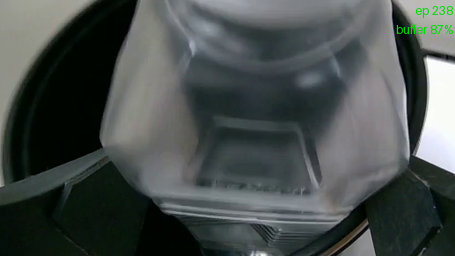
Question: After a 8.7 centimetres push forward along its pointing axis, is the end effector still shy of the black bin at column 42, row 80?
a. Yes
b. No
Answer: b

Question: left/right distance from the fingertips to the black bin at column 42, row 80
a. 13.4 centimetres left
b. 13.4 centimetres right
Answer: a

